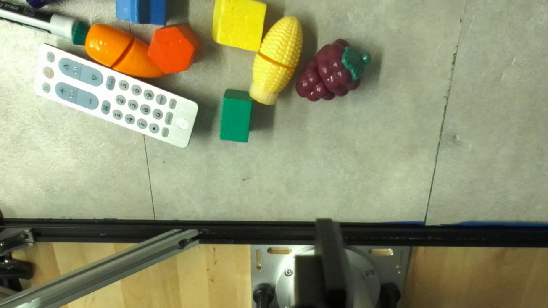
> In a horizontally flipped copy of this photo, which side of the yellow toy corn cob at <281, 46> would the remote at <82, 84> be on: left or right?
right
> Which way does the yellow toy corn cob at <281, 46> slide in the picture if it's pulled toward the remote at <82, 84>, left or right?
left
> If this photo were cropped to just its left half, would most of the marker at <56, 25> survive the crop?
yes
